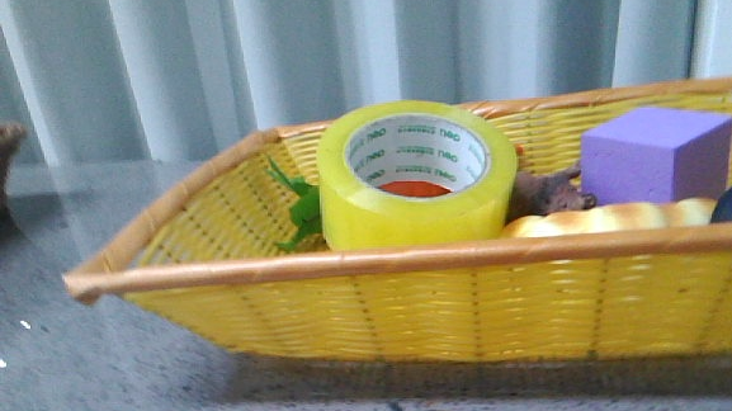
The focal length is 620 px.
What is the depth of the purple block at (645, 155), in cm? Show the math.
Physical size ≈ 8.8 cm
Edge pixels: (581, 157), (729, 153)
Apparent size = √((729 − 581)² + (157 − 153)²) = 148 px
Depth = focal length × physical size ÷ apparent size = 620 × 8.8 ÷ 148 = 36.9 cm
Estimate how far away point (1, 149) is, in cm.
51.2
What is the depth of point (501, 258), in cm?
21.5
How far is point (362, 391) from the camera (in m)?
0.278
